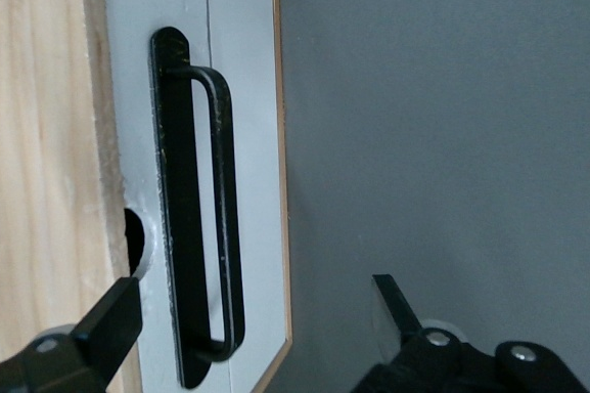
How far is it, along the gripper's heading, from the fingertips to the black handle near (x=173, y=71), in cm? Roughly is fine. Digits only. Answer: 5
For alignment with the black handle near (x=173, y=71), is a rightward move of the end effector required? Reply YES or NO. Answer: NO
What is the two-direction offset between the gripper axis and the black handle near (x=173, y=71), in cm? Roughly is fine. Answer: 5 to the left / 10 up
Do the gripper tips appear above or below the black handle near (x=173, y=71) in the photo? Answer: below
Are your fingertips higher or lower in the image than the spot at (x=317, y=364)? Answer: higher
